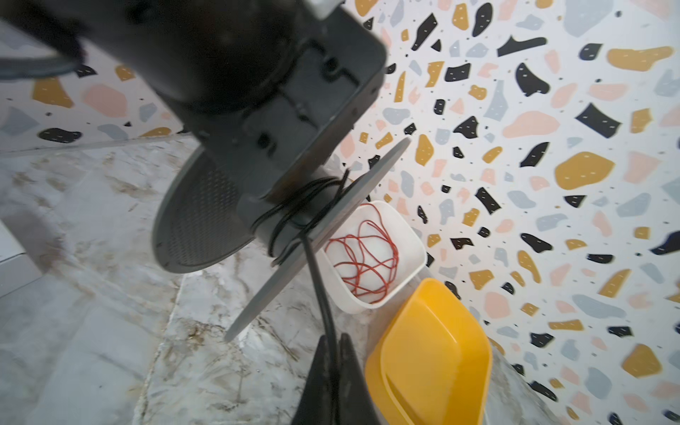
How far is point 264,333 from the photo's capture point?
1.099ft

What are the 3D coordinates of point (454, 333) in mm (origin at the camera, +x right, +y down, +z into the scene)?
(238, 228, 472)

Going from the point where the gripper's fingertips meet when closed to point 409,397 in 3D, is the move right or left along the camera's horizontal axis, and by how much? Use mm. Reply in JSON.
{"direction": "right", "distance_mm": 117}

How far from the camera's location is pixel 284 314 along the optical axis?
1.192 feet

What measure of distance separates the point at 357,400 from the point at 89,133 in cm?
59.6

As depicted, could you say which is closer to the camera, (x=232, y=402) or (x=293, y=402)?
(x=232, y=402)

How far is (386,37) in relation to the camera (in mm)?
502

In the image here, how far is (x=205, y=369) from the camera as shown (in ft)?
0.93

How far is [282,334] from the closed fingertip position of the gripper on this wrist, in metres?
0.29

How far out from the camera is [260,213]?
176mm

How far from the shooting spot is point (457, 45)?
434mm

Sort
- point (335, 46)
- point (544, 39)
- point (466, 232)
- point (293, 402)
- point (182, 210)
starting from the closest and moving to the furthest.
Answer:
point (335, 46) → point (182, 210) → point (293, 402) → point (544, 39) → point (466, 232)

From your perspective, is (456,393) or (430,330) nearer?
(456,393)

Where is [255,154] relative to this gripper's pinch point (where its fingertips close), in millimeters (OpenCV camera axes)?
(-25, -68, -14)

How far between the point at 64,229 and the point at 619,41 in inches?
30.07

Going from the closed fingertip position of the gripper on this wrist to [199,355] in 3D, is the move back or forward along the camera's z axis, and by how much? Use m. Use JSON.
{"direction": "forward", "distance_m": 0.195}

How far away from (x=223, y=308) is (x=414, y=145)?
0.47 meters

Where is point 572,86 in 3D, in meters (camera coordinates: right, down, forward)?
(0.361, -0.175, 0.363)

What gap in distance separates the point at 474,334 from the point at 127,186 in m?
0.64

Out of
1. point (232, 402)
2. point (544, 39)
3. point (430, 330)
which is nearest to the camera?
point (232, 402)

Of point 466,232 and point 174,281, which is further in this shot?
point 466,232

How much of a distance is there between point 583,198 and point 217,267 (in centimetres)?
59.1

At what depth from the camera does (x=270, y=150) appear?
0.08 m

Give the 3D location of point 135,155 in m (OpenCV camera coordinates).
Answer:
(-0.337, -0.086, 0.406)

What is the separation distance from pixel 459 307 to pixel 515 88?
1.235 ft

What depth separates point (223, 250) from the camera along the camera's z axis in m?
0.21

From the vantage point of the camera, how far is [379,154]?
594 mm
